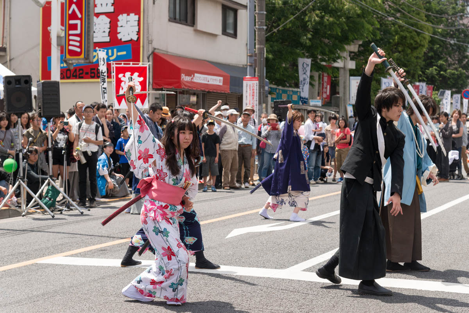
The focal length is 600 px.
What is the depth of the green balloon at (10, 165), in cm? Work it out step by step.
Edges: (10, 158), (10, 173)
Actual span ~ 25.6 cm
Apparent span = 173 - 158 = 15 px
Distance from the camera = focal length * actual span / apparent span = 600 * 25.6 / 15 = 1024.0 cm
